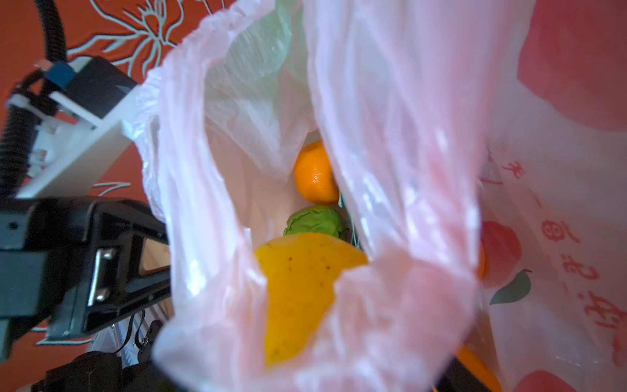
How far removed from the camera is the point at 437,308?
6.7cm

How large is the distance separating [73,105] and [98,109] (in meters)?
0.01

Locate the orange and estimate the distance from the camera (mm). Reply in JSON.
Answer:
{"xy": [314, 176], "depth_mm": 233}

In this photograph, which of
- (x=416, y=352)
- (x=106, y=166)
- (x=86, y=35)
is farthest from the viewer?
(x=86, y=35)

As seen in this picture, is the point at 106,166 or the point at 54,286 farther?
the point at 106,166

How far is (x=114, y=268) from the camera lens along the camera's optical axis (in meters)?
0.13

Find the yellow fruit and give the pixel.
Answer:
(298, 288)

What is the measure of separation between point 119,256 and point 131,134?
70mm

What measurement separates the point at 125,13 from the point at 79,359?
0.56 m

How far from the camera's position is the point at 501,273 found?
188mm

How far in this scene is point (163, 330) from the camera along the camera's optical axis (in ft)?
0.25

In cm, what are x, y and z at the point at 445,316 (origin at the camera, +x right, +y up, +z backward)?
(4.3, -3.6, -6.7)

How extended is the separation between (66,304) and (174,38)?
574 millimetres

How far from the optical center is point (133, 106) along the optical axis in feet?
0.44

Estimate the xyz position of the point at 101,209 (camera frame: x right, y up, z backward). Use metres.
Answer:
(-0.113, -0.010, -0.121)

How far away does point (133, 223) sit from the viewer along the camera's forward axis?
0.13m

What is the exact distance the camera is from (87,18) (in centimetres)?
39.9

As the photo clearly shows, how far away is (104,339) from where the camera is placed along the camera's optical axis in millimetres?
486

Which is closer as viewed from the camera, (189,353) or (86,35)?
(189,353)
